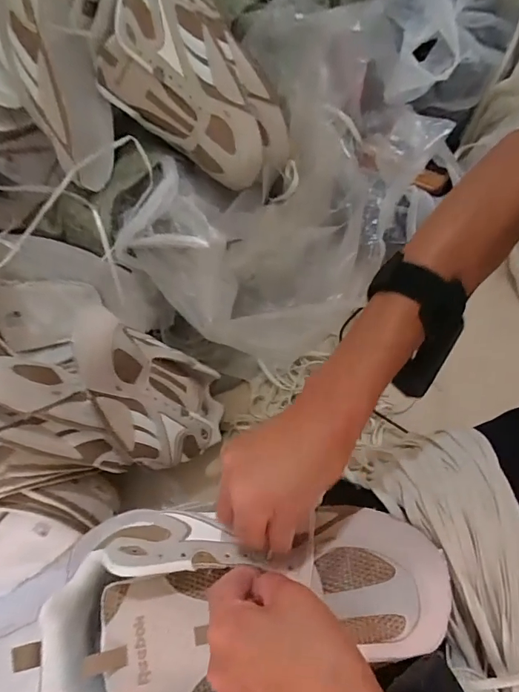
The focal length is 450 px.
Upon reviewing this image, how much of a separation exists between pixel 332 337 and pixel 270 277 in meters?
0.157

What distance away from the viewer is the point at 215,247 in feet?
1.896

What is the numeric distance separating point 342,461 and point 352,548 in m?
0.075

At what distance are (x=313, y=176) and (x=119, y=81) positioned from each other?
26.0 cm

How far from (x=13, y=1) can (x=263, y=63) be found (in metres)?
0.321

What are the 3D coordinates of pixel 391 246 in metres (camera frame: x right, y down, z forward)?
(0.219, -0.154, 0.735)

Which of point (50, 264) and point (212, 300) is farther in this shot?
point (50, 264)

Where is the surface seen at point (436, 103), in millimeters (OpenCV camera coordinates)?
(287, -376, 748)

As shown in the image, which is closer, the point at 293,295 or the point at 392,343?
the point at 392,343

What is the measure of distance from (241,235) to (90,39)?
0.277 metres

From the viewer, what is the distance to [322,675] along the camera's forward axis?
176mm

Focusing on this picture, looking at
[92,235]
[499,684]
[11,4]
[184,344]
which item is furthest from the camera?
[184,344]

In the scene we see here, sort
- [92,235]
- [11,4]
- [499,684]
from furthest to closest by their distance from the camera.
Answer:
[92,235] > [11,4] > [499,684]

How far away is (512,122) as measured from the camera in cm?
73.3

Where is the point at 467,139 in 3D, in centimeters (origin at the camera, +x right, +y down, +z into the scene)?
(36.7, -35.1, 80.3)

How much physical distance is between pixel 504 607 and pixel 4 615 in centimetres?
65.6

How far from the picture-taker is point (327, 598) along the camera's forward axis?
25.8 centimetres

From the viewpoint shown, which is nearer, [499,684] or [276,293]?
[499,684]

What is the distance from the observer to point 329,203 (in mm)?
656

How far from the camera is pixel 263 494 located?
244 millimetres

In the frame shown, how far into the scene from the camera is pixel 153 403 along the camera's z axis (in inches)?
23.01

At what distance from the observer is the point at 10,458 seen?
547 mm

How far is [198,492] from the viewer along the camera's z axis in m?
0.679
